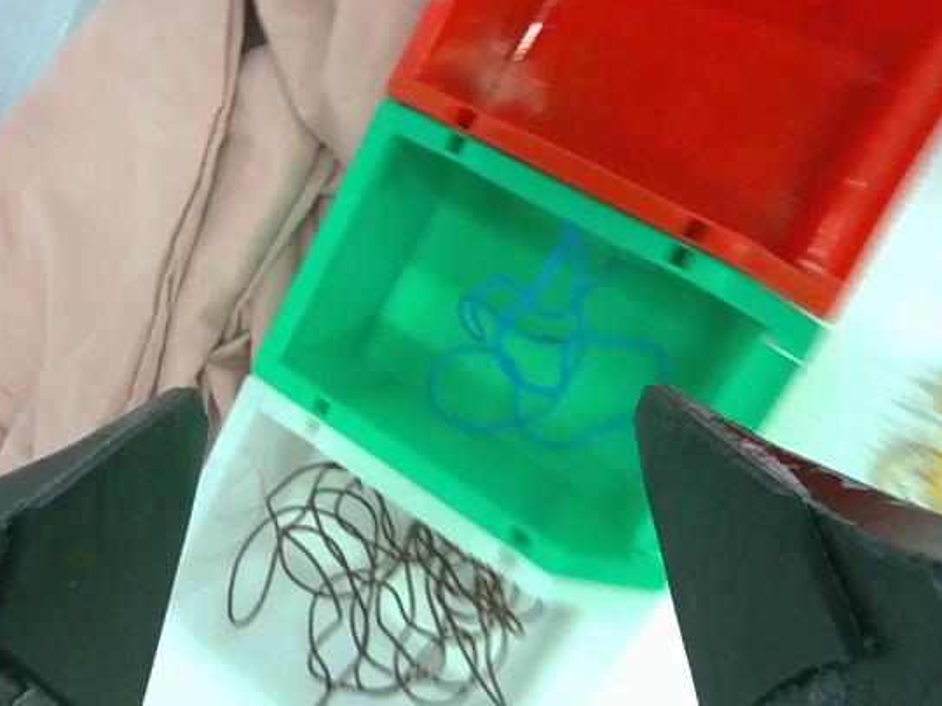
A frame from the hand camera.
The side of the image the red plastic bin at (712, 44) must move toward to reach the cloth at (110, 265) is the left.
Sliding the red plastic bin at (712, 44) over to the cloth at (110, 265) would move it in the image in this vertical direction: down.
